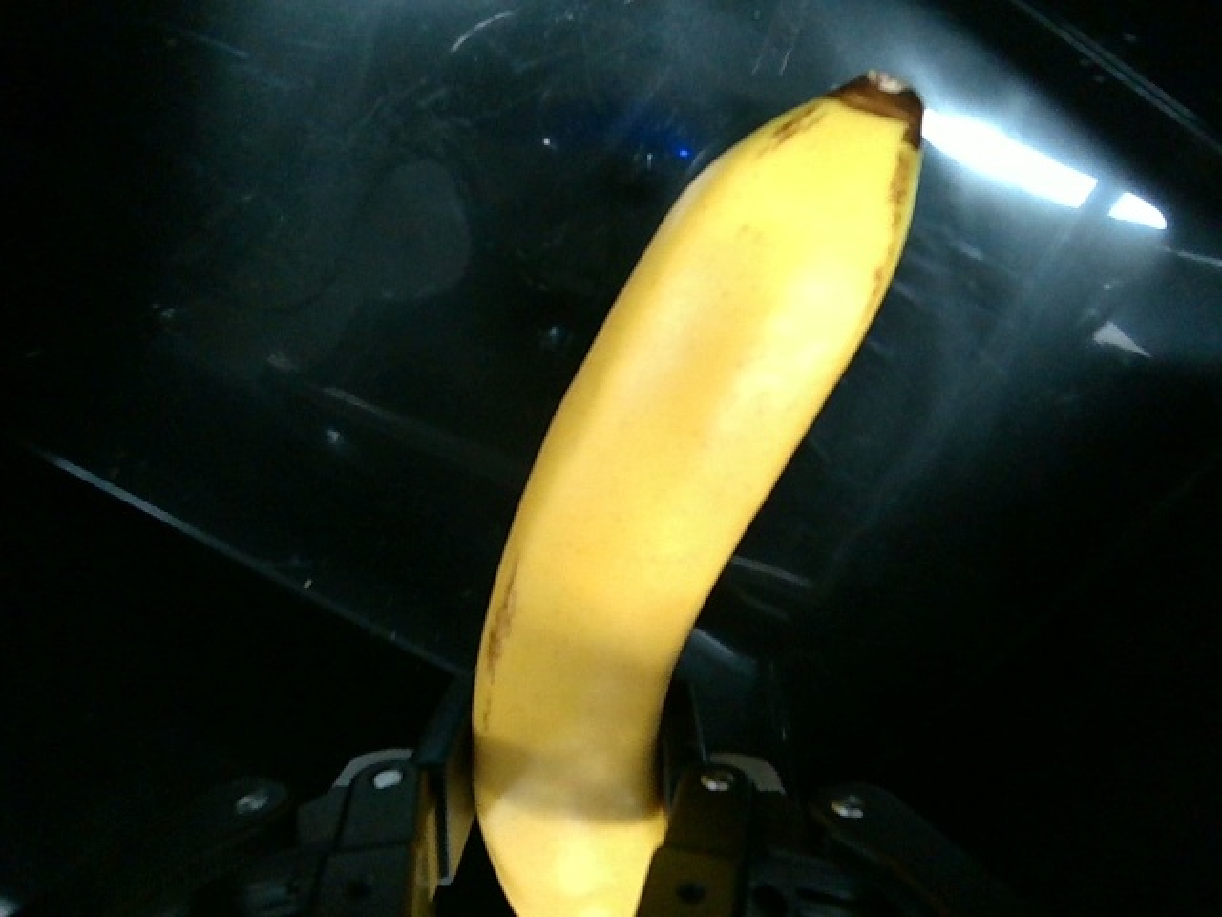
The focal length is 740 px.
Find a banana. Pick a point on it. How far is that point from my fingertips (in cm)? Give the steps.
Where the fingertips would meet: pixel (570, 746), depth ≈ 16.4 cm
Banana: pixel (669, 554), depth ≈ 11.6 cm
Ahead = object depth − fingertip depth = 11.6 − 16.4 = -4.8 cm
Right of the fingertips ≈ 1.8 cm
Down from the fingertips ≈ -4.8 cm
Total distance = √(ahead² + right² + down²) = √((-4.8)² + 1.8² + (-4.8)²) = 7.0 cm
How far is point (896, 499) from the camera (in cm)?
18.9
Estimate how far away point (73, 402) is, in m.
0.205
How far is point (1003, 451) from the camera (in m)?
0.181
